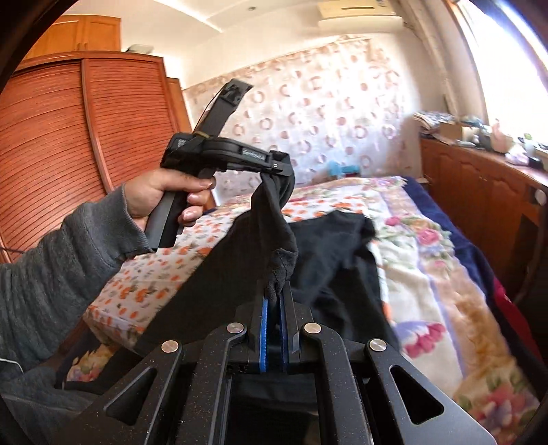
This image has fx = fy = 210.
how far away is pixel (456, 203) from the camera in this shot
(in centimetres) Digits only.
121.5
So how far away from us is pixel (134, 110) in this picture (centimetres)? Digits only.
91.8
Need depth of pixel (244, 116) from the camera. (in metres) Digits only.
2.059
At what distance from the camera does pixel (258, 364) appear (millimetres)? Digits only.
65
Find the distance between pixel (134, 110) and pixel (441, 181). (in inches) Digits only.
92.4
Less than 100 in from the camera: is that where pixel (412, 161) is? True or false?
True
